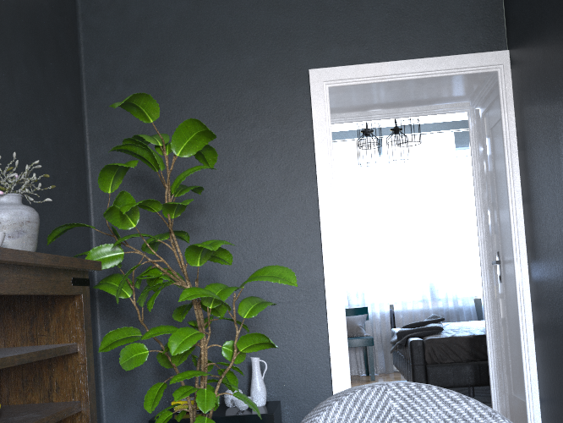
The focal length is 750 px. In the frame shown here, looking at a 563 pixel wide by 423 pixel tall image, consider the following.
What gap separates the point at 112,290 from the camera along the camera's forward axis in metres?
3.51

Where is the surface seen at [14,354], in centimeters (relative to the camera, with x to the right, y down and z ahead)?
(-86, 46, 237)

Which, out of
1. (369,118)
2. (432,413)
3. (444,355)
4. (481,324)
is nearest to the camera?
(432,413)

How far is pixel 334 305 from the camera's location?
4.26 metres

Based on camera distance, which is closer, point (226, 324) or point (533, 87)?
point (533, 87)

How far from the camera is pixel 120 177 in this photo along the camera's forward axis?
340 centimetres

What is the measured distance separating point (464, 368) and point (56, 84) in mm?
3744

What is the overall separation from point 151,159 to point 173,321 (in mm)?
1321

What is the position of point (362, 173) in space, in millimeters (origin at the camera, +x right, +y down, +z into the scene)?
(951, -439, 8916)

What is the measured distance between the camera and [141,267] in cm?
440

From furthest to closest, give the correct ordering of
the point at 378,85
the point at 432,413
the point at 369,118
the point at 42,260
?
the point at 369,118
the point at 378,85
the point at 42,260
the point at 432,413

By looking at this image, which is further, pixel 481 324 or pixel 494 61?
pixel 481 324

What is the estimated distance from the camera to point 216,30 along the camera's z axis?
4.53 metres

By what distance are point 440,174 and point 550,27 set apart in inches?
210

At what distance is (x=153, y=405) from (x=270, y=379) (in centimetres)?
103

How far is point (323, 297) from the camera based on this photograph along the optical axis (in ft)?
14.1

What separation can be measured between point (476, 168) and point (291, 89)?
1.58m

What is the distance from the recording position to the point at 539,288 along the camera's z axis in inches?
157

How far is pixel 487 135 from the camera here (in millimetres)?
5150

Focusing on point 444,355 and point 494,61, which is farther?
point 444,355

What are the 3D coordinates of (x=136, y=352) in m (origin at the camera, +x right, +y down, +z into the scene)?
(-0.64, 0.62, 3.28)

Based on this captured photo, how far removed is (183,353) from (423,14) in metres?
2.44

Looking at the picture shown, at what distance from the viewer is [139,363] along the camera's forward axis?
3289mm
